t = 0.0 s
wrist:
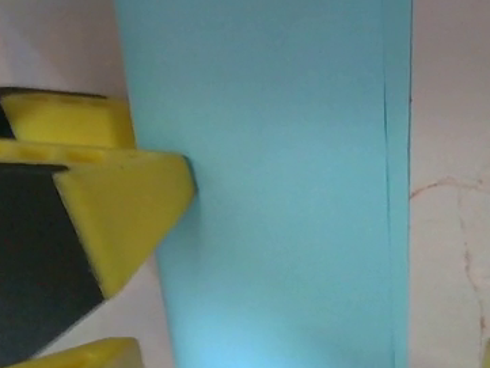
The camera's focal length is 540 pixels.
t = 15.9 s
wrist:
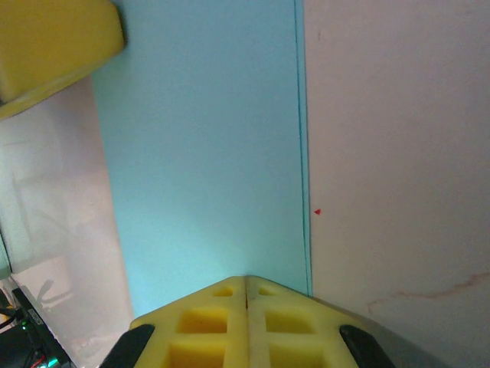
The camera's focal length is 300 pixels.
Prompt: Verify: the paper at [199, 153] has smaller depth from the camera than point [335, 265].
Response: Nope.

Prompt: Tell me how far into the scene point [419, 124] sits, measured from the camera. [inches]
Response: Around 2.0 inches.

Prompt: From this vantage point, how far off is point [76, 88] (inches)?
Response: Around 5.4 inches.

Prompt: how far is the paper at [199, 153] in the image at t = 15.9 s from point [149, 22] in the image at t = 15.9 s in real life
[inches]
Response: Around 1.7 inches.

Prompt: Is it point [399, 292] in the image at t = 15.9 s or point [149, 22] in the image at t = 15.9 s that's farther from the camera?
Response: Point [149, 22] in the image at t = 15.9 s.

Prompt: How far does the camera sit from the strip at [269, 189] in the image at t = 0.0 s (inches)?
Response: Around 6.1 inches.

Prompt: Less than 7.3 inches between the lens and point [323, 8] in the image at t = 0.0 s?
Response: Yep.

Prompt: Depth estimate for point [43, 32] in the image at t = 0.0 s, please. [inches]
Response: Around 10.9 inches.

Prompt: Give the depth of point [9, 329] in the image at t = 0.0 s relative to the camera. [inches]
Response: Around 5.4 inches.

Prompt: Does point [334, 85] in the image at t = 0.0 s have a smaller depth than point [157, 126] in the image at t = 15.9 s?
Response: Nope.

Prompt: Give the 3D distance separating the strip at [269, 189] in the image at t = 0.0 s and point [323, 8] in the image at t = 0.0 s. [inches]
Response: Around 2.1 inches.

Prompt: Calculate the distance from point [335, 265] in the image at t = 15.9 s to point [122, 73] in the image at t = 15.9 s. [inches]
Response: Around 3.8 inches.

